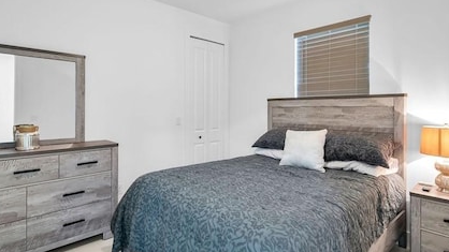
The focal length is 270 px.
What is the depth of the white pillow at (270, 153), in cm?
297.4
